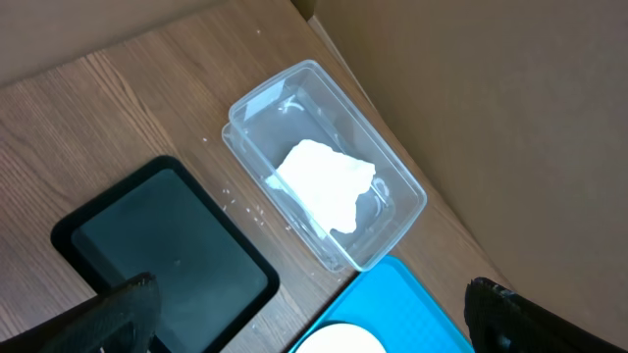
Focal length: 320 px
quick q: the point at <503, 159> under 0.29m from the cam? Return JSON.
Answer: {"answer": false}
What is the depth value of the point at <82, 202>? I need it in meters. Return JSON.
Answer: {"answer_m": 0.450}
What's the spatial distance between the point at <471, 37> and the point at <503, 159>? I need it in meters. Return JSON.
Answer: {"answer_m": 0.208}
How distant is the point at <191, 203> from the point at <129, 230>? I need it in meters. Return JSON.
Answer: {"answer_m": 0.094}
